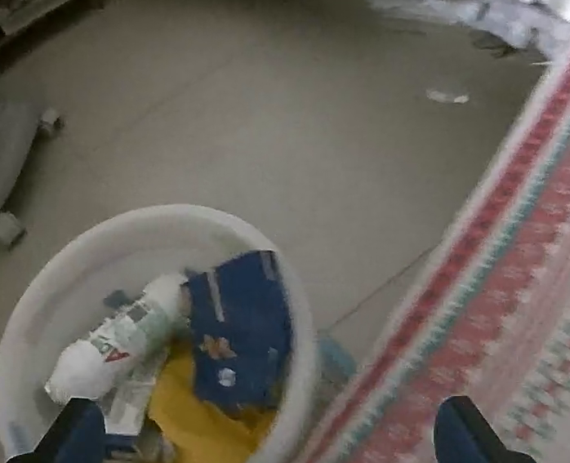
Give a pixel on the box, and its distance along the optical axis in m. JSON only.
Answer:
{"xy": [243, 335], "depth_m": 0.240}

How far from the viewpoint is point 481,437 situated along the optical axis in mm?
88

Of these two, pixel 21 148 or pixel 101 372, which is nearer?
pixel 101 372

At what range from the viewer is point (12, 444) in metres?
0.22

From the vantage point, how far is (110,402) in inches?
11.07

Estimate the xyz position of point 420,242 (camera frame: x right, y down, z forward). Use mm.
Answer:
(162, 12, 591)

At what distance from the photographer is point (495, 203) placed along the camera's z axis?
0.23 metres

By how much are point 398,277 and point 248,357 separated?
0.37 meters

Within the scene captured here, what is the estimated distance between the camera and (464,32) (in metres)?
0.77

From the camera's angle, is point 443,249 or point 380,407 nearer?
point 380,407

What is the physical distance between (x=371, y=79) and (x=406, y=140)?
161 millimetres

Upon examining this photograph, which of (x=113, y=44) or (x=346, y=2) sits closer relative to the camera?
(x=346, y=2)

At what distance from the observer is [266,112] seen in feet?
2.66

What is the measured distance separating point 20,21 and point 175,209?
1.35 m

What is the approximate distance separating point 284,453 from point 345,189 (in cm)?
50.2

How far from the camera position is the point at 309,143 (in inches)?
29.21

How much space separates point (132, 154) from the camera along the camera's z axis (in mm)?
837

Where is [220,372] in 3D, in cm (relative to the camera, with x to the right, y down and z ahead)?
(-3.3, 7.3, 25.2)
